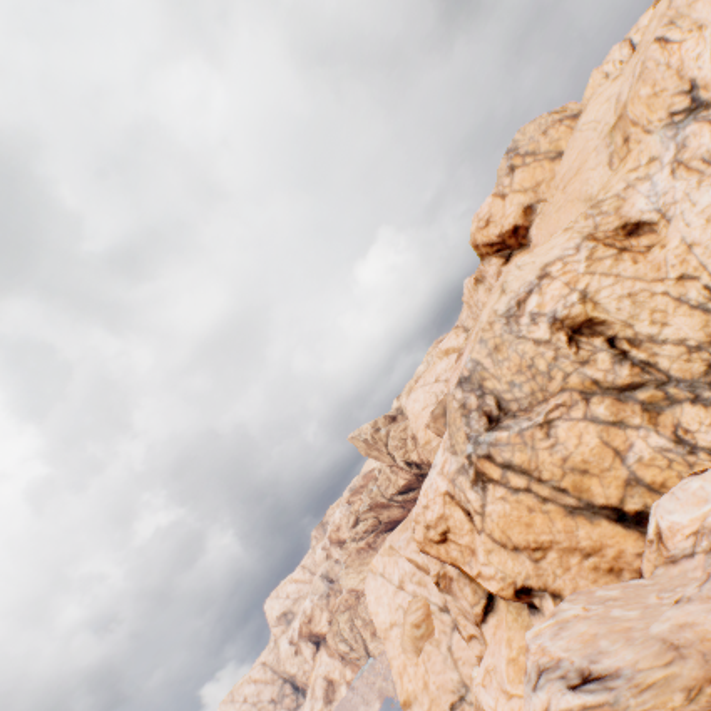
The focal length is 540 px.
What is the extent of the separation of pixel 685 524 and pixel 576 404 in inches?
376

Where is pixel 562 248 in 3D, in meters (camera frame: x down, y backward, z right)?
(-5.45, -29.28, 11.08)

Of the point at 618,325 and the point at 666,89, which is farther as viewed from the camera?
the point at 666,89

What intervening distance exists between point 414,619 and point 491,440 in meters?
30.2

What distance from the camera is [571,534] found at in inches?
1049

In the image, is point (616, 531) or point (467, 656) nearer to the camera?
point (616, 531)

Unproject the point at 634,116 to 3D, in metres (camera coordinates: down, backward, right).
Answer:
(-12.87, -31.39, 15.47)

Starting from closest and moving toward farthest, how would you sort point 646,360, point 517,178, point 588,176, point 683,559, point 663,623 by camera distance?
point 663,623 < point 683,559 < point 646,360 < point 588,176 < point 517,178

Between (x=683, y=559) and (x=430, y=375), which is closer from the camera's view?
(x=683, y=559)

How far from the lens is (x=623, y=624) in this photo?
1336cm

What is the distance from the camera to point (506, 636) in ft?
105

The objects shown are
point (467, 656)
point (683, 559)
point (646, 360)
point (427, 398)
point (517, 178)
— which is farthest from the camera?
point (427, 398)

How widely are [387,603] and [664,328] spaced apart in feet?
135

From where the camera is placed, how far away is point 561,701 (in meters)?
11.6

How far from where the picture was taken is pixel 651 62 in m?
29.6

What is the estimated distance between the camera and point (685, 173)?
1113 inches

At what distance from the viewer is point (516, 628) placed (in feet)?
104

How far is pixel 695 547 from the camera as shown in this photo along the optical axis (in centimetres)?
1553

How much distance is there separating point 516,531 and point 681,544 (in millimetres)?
12725

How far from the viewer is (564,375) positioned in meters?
26.0

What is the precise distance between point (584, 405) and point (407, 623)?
34.5 meters

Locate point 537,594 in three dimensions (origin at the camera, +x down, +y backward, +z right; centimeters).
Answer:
(1344, -2852, 1031)

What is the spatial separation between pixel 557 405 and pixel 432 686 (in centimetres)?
3738
